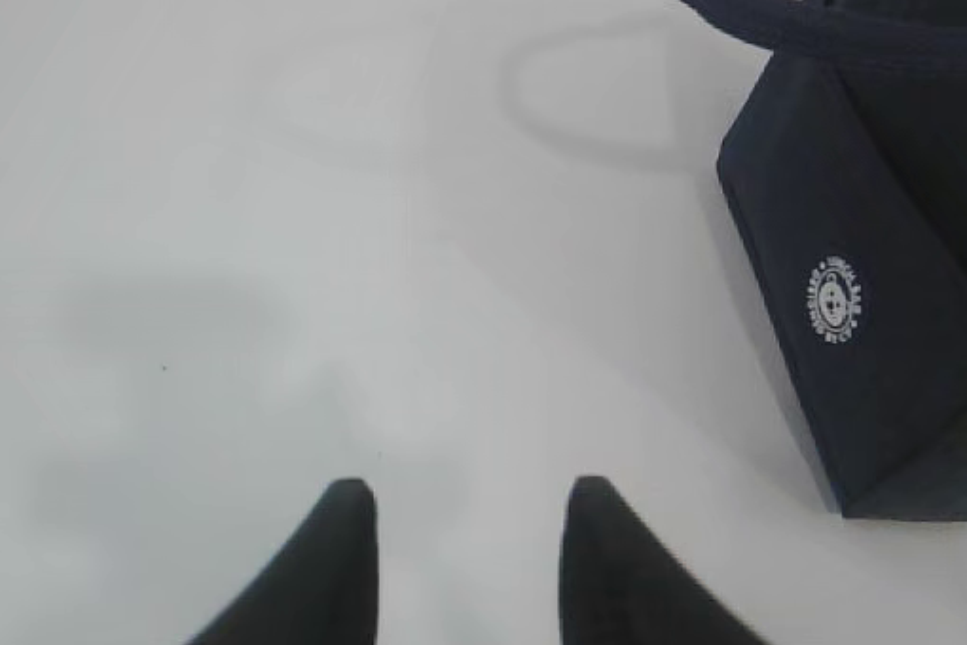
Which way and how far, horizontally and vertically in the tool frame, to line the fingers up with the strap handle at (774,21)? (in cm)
8 cm right, 5 cm up
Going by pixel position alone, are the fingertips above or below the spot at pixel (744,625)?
above
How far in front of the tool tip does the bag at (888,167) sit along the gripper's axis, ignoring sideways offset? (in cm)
15 cm
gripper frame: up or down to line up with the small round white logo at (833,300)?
down
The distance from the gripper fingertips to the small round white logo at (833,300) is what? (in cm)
20 cm
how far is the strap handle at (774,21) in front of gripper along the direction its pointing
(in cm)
14 cm
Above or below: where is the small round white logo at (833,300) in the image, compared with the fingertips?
above
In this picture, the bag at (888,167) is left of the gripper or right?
right
